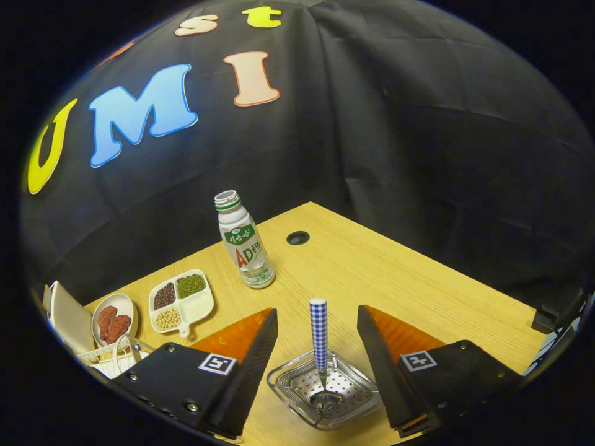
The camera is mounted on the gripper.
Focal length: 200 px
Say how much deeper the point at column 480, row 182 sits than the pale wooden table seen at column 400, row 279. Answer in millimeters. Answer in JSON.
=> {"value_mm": 133}
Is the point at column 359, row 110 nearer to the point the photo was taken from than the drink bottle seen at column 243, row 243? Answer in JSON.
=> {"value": false}
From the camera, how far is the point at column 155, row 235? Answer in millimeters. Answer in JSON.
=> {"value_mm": 506}
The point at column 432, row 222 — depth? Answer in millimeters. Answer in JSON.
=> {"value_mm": 624}
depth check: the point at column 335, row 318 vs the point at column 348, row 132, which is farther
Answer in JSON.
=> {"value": "point at column 348, row 132"}
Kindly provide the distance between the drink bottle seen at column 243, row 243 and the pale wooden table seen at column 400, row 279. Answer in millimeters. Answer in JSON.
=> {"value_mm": 257}
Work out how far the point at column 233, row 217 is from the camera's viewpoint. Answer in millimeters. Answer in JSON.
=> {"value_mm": 265}
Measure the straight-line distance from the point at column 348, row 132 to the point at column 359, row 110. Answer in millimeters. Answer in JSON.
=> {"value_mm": 113}
